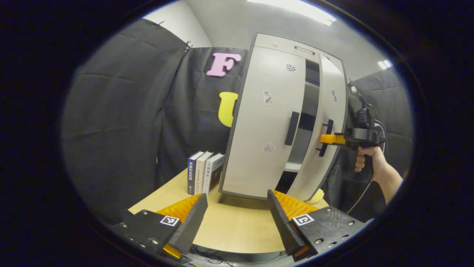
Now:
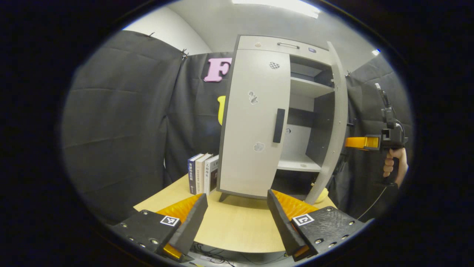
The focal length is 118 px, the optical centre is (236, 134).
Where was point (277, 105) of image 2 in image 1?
[291, 108]
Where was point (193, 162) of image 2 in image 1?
[194, 161]
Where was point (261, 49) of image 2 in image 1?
[279, 49]
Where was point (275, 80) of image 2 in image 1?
[291, 83]
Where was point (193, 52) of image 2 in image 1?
[196, 44]
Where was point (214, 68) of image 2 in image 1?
[218, 62]
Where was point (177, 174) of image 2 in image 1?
[170, 171]
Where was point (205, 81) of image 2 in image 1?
[207, 75]
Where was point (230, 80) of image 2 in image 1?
[243, 77]
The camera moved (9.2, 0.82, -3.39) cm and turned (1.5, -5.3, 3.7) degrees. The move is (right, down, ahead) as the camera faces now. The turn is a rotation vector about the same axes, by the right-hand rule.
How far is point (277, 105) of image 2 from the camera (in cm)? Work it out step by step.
Same point in image 1: (291, 108)
Lens distortion: too large to triangulate
Depth ≈ 48.4 cm
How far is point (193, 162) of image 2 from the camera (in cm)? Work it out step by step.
Same point in image 1: (194, 161)
Lens distortion: too large to triangulate
Depth ≈ 64.4 cm
